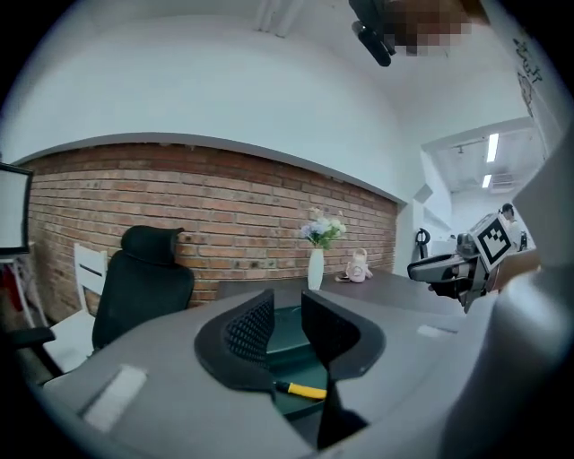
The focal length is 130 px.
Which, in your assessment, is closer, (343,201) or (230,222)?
(230,222)

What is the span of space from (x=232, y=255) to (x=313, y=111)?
0.958 metres

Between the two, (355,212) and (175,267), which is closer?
(175,267)

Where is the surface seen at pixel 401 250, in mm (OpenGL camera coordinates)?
(1233, -279, -1229)

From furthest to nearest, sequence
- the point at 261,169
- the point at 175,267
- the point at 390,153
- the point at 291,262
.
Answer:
the point at 390,153, the point at 291,262, the point at 261,169, the point at 175,267

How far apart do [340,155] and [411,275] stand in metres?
0.778

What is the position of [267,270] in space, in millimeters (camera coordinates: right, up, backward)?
(-118, -249, -721)

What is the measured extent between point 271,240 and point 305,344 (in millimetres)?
550

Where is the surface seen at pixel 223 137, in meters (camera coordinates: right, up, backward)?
(-0.286, 0.385, -0.499)

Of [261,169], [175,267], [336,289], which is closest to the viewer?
[175,267]

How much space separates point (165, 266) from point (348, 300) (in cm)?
58.4

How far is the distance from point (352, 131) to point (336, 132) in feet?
0.623

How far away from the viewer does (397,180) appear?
1078 millimetres

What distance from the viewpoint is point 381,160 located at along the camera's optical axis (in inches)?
37.89

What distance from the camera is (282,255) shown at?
0.758 m

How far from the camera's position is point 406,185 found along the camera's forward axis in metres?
1.171

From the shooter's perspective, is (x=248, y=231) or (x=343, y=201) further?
(x=343, y=201)

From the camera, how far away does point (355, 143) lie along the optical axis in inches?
32.51

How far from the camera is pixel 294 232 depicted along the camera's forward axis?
78.7cm

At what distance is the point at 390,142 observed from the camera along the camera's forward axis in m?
1.065

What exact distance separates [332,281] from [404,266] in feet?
3.537

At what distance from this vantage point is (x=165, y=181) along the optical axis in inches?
20.05

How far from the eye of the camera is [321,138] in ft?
2.309
